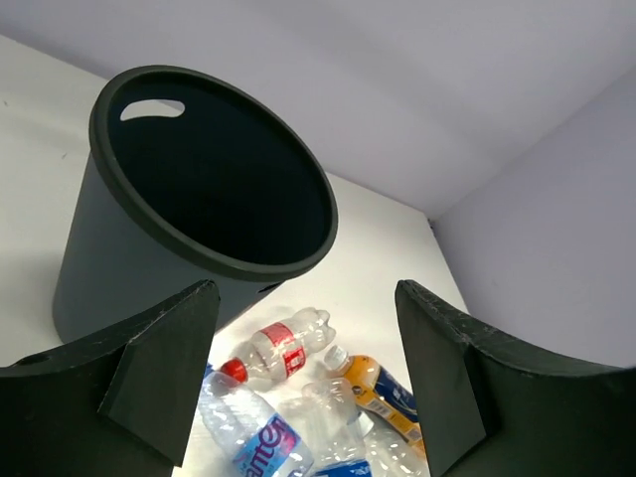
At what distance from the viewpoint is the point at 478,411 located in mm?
74

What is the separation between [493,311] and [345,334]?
48.4 cm

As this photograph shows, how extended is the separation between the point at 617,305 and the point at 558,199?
0.838ft

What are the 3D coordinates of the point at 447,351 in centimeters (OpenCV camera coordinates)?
(3.0, 2.5, 9.2)

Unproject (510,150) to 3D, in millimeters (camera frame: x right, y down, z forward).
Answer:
(464, -229, 946)

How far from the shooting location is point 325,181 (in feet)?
1.15

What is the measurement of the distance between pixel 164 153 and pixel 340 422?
1.311 feet

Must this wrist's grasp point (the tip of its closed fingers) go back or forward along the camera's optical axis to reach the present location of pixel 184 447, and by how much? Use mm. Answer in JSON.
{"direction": "back", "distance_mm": 32}

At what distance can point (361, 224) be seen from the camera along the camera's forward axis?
2.766 feet

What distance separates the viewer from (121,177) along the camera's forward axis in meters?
0.22

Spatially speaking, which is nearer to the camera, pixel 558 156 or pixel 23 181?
pixel 23 181

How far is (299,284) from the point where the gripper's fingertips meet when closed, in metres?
0.47

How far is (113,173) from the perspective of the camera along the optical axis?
8.45 inches

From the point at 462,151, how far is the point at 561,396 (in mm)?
954

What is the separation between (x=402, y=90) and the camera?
2.477ft

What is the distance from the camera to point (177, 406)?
0.11m

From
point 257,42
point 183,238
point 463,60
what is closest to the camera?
point 183,238

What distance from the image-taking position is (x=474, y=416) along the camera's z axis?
76 millimetres

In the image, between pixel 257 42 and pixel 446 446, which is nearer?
pixel 446 446

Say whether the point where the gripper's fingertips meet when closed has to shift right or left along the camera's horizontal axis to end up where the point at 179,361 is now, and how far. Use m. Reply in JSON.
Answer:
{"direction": "left", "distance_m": 0.035}

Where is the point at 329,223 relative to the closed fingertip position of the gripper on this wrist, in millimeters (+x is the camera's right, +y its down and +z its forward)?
(13, -34, 176)

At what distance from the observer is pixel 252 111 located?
0.35m

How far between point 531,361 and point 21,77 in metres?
0.67

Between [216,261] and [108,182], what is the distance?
0.07 metres

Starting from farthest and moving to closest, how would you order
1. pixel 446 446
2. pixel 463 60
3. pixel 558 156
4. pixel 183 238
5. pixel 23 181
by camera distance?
pixel 558 156 → pixel 463 60 → pixel 23 181 → pixel 183 238 → pixel 446 446

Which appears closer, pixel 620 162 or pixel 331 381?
pixel 331 381

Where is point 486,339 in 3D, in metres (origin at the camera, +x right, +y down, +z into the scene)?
(0.037, 0.021, 0.086)
